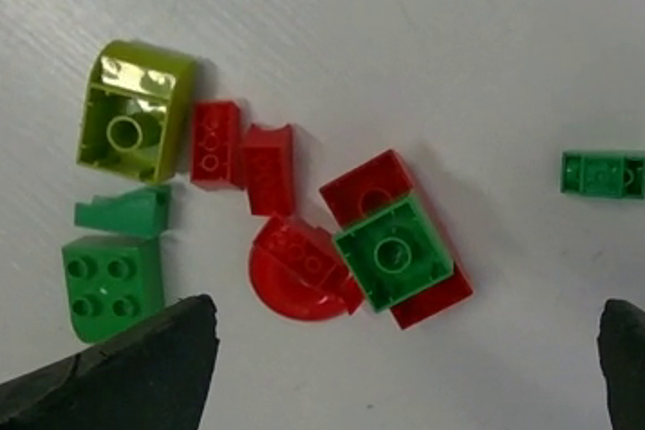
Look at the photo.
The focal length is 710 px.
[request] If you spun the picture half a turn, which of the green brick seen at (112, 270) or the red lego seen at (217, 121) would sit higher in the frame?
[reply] The green brick.
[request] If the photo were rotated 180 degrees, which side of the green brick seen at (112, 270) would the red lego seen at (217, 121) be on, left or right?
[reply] Left.
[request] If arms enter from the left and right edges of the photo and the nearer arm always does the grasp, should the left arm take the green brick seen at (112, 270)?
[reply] Yes.
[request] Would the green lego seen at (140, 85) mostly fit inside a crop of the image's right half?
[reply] No.
